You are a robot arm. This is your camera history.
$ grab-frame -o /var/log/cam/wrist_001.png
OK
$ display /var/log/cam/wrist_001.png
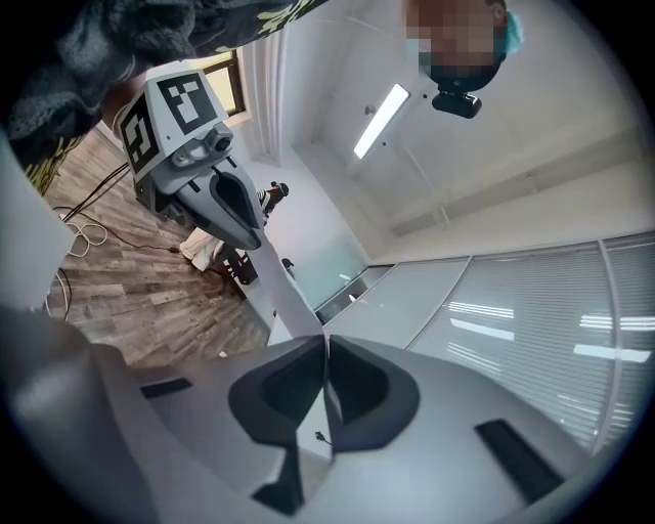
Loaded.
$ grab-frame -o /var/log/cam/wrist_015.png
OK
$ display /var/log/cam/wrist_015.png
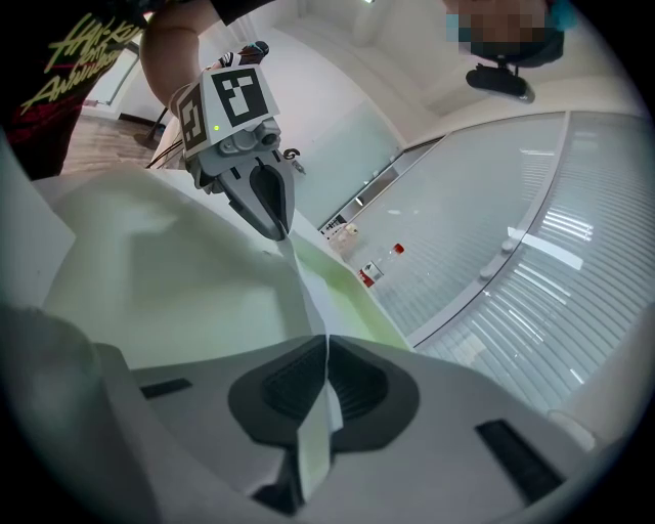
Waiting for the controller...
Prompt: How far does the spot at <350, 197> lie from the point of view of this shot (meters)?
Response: 1.95 meters

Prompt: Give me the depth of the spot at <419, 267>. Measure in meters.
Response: 0.49 meters

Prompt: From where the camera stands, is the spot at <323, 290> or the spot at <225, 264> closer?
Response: the spot at <225, 264>

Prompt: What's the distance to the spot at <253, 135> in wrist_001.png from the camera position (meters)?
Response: 2.05 meters

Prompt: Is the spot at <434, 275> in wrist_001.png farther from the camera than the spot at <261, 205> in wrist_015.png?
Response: yes

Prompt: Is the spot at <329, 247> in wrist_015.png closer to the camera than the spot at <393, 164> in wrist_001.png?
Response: yes

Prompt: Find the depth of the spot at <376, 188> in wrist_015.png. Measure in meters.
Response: 1.93 meters

